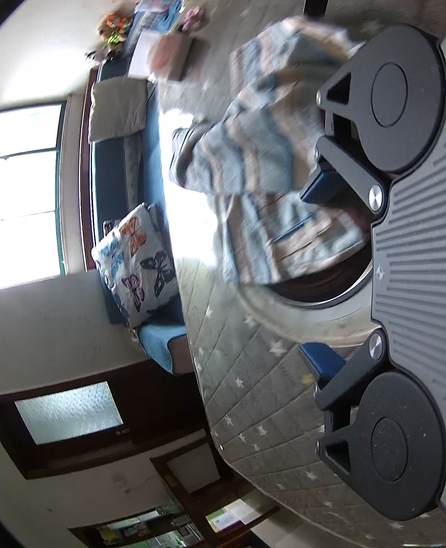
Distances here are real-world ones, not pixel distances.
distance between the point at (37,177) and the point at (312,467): 10 ft
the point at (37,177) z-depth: 6 ft
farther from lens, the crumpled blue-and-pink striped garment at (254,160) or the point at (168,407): the point at (168,407)
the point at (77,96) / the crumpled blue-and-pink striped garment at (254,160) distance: 10 ft
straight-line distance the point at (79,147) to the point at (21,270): 4 ft
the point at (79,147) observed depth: 7 ft
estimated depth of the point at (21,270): 6 ft
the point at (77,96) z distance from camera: 6 ft
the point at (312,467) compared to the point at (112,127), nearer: the point at (312,467)
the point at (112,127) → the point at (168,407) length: 8 ft
